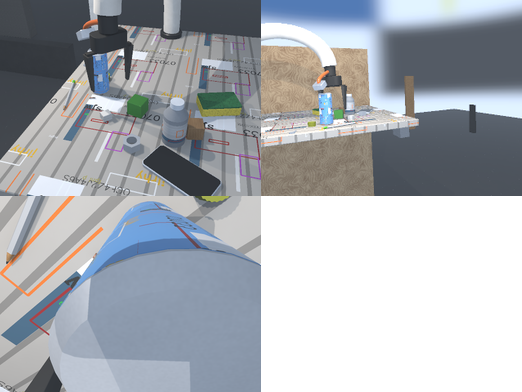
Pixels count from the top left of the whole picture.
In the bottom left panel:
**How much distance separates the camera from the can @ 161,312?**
About 2.6 cm from the camera.

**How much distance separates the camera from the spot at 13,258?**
About 16.8 cm from the camera.

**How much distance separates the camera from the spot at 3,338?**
About 22.6 cm from the camera.

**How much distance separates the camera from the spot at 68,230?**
About 15.1 cm from the camera.

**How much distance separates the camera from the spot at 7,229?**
About 15.4 cm from the camera.

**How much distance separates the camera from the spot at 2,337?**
About 22.4 cm from the camera.

